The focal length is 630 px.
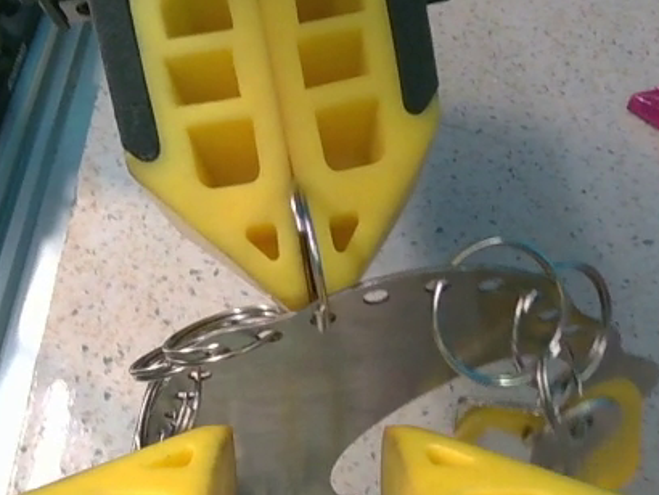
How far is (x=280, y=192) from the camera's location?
0.323ft

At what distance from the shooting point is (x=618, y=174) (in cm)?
35.2

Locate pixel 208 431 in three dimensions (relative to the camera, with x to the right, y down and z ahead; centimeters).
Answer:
(-1.7, 2.6, 8.9)

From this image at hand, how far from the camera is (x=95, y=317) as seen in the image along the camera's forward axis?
0.939 ft

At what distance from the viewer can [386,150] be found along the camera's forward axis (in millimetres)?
102

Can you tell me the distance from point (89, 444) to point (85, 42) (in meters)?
0.28

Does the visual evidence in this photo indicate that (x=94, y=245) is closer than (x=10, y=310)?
No

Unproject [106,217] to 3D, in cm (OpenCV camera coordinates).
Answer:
(-11.5, -1.5, 32.0)

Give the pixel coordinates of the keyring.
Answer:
(330, 388)

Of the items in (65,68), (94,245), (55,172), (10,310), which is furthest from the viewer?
(65,68)

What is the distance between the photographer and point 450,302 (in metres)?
0.11

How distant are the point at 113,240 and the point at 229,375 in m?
0.22

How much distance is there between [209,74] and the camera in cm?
10.0

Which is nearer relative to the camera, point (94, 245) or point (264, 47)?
point (264, 47)

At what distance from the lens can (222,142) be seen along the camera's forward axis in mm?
100

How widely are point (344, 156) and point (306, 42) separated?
2.0 cm

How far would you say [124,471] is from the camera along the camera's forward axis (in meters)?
0.08

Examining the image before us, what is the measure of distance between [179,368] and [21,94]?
328 millimetres
